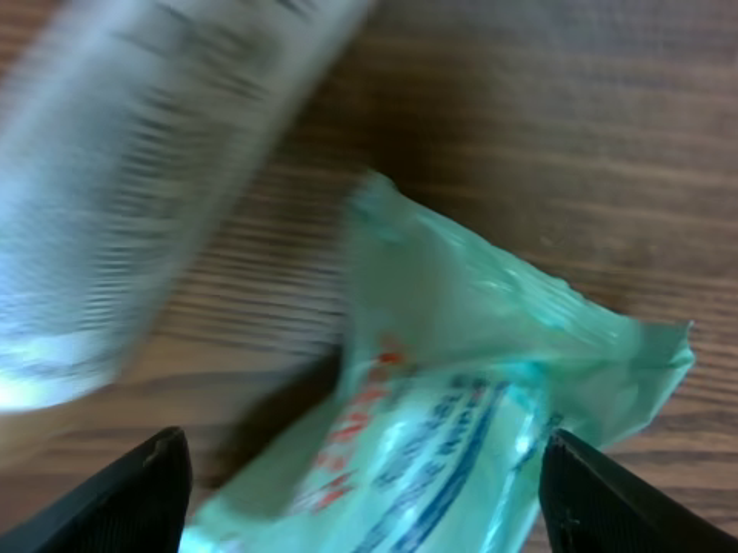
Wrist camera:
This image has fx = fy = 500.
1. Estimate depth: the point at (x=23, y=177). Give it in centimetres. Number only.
7.2
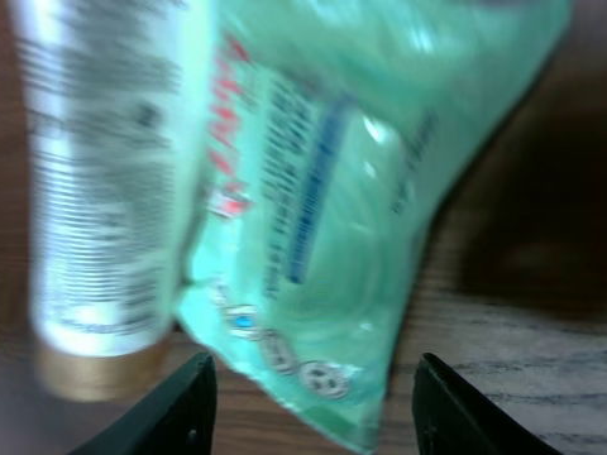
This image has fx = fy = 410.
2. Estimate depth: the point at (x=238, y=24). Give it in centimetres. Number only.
9.6
